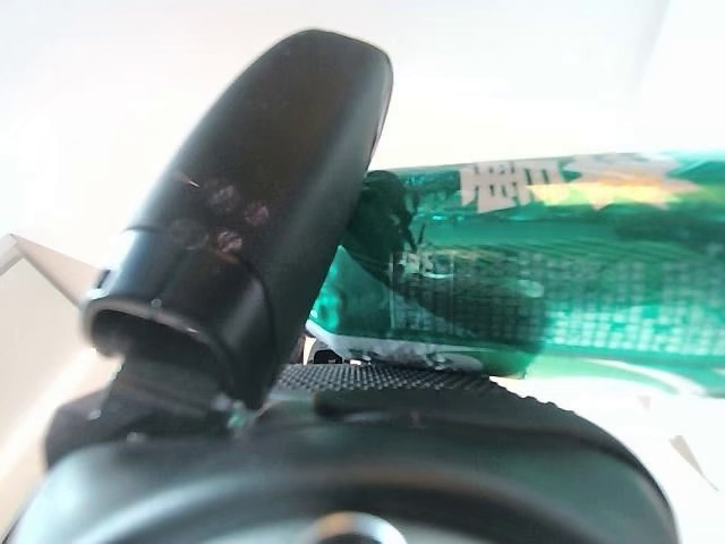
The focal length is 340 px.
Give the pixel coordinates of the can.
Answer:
[544, 266]

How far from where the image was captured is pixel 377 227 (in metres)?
0.08

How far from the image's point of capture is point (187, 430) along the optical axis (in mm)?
53
